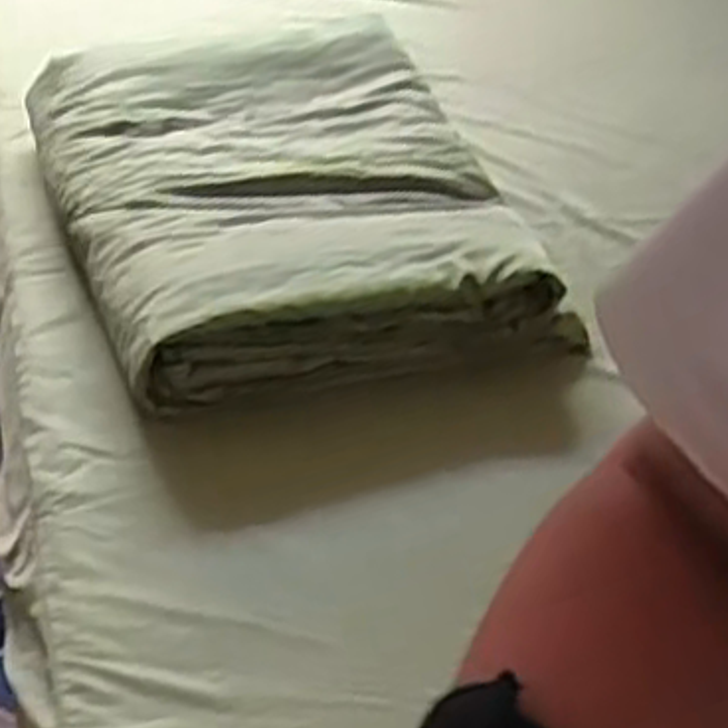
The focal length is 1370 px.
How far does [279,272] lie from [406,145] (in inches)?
13.77

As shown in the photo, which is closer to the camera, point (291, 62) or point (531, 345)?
point (531, 345)

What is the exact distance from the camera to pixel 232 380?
157.2 centimetres

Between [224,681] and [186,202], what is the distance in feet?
2.249

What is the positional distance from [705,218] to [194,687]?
99.4 cm

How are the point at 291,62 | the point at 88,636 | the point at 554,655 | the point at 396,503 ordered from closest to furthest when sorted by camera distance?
the point at 554,655 → the point at 88,636 → the point at 396,503 → the point at 291,62

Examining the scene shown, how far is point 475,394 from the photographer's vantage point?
1.677m

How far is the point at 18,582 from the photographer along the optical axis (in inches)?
59.08

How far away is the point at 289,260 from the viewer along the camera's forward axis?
1.636m

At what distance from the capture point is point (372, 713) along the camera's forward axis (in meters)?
1.288

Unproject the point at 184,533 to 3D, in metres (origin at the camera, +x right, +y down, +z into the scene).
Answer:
(-0.197, 0.186, 1.490)

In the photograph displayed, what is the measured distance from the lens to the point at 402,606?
1.404 metres

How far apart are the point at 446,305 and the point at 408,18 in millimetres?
1007

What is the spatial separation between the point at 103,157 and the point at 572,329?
25.95 inches

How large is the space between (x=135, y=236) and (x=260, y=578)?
501mm

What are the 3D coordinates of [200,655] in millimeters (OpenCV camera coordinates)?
(-161, 288, 1338)

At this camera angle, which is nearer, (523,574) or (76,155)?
(523,574)

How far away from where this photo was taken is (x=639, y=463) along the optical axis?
46.3 cm

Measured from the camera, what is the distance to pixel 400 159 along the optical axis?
183.5 centimetres

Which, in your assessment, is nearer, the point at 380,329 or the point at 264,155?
the point at 380,329

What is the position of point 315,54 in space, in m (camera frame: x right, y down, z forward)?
(-0.073, -0.457, 2.039)

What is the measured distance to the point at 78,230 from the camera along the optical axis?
5.730ft

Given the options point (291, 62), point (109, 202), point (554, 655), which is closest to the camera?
point (554, 655)
